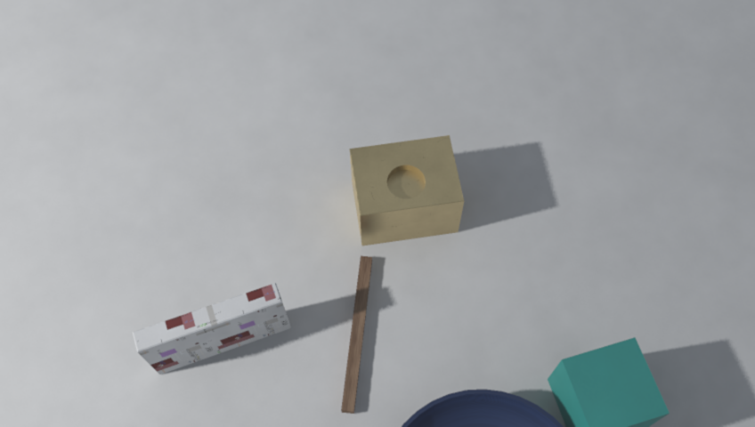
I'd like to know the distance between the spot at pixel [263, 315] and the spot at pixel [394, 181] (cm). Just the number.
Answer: 13.9
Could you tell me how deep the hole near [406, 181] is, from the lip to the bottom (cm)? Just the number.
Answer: 0.8
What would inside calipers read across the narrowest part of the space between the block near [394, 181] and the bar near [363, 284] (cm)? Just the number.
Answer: 1.1
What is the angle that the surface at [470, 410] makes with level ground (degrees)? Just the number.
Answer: 46
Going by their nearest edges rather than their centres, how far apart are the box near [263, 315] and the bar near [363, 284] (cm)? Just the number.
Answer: 4.5
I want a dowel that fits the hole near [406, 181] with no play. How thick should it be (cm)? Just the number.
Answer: 2.8
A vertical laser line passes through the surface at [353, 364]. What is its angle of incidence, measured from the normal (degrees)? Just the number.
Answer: 0
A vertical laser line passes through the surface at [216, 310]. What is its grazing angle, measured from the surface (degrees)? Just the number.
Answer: 90
